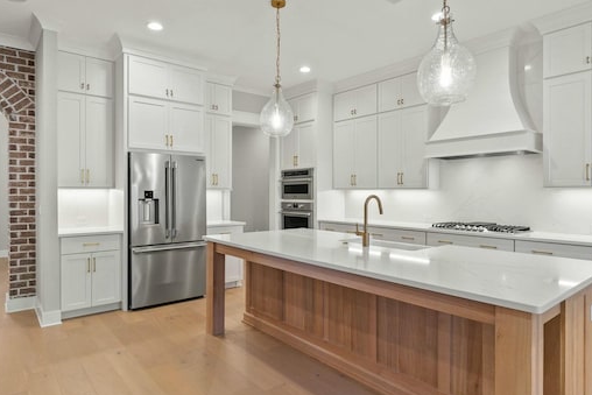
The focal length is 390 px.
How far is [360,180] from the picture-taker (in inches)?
212

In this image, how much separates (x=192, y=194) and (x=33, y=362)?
89.2 inches

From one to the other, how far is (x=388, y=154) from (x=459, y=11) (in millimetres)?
1938

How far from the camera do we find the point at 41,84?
377 cm

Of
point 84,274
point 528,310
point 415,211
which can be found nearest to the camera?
point 528,310

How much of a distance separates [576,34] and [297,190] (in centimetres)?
363

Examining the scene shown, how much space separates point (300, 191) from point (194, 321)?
258cm

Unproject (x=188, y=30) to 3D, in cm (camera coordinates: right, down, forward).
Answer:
(-108, -166, 383)

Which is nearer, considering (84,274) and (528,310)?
(528,310)

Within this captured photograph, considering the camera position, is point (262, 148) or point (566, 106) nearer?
point (566, 106)

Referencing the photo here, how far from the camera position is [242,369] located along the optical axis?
2812 mm

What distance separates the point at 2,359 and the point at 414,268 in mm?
3088

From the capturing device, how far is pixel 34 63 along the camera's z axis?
13.5ft

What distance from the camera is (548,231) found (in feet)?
13.0

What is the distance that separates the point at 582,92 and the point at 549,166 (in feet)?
2.20

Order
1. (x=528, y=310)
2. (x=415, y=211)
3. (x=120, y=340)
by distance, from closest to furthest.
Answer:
(x=528, y=310) < (x=120, y=340) < (x=415, y=211)

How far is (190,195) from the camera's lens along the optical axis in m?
4.56

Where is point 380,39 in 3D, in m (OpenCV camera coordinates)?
(0.88, -1.66, 4.11)

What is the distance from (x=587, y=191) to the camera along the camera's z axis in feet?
12.2

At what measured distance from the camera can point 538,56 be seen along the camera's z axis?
12.9 ft

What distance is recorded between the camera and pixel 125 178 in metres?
4.11

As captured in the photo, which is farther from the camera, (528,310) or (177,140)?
(177,140)

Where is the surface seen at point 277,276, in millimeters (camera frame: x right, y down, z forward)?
(-160, 685, 3390)
